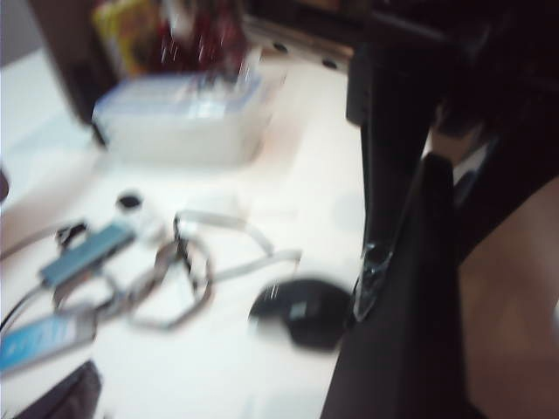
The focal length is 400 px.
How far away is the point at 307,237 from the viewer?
1.817ft

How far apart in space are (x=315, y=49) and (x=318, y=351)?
338 millimetres

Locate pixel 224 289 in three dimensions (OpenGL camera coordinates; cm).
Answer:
(-7.9, -10.0, -49.9)

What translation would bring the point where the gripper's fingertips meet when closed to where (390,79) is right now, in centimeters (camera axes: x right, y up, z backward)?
(4.1, 7.8, -2.6)

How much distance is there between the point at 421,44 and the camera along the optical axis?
0.116 meters

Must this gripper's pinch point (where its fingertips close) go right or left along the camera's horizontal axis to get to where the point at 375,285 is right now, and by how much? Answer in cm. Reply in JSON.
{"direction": "right", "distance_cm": 3.7}

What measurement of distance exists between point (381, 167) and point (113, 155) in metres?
0.791

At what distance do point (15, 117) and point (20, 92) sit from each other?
208mm

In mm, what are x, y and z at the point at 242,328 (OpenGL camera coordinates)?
(-51, -135, -451)

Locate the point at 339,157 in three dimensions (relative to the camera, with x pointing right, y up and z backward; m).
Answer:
(0.093, 0.094, -0.705)

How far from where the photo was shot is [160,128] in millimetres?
709

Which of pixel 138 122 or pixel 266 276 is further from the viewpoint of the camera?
pixel 138 122

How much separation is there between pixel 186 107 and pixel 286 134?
8.31 inches

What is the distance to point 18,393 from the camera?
416mm

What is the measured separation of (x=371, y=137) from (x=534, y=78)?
0.160 feet

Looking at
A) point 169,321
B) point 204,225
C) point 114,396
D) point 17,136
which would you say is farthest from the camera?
point 17,136

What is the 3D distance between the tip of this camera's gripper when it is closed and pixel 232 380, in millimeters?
341

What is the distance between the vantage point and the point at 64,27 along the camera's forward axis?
752mm

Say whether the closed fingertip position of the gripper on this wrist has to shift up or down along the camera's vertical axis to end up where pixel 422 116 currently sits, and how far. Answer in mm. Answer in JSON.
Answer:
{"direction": "up", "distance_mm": 67}

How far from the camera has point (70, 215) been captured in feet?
2.175

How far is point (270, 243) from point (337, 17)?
42.3 cm

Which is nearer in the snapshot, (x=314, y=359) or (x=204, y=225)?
(x=314, y=359)

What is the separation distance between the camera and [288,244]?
0.549 meters

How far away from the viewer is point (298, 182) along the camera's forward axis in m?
0.662

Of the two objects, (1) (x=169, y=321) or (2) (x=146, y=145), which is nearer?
(1) (x=169, y=321)

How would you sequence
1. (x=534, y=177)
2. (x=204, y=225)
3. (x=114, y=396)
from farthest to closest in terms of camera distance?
1. (x=204, y=225)
2. (x=114, y=396)
3. (x=534, y=177)

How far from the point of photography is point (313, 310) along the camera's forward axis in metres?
0.409
